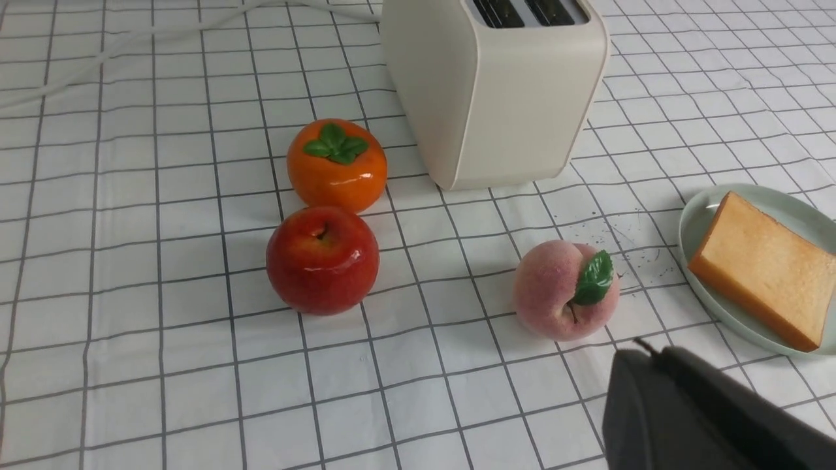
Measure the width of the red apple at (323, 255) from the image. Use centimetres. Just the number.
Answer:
7.7
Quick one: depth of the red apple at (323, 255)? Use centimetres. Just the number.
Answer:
39.3
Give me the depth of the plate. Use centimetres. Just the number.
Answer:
58.1
